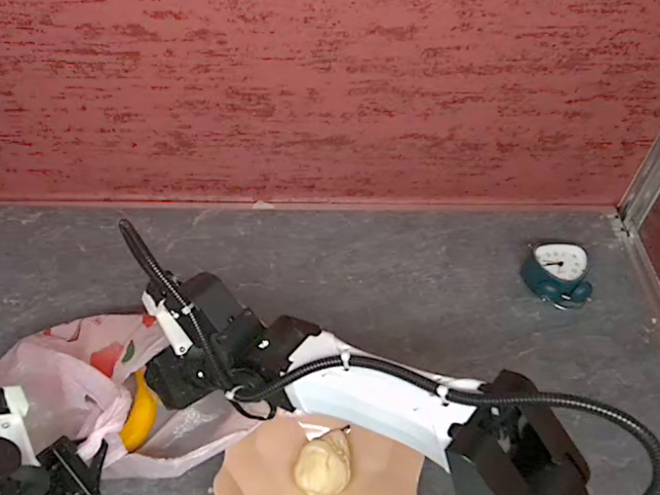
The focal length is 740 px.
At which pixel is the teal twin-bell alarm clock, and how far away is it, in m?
(545, 265), 1.105 m
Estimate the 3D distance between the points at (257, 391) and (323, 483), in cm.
25.4
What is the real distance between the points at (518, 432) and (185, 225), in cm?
72.6
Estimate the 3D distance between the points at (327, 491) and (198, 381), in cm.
21.5
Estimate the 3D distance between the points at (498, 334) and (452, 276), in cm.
12.0
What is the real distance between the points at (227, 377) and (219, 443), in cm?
14.5
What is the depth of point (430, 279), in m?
1.152
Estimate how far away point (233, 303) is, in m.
0.740
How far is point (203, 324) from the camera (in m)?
0.726
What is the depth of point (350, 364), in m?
0.642
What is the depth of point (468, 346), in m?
1.079
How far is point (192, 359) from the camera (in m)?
0.814
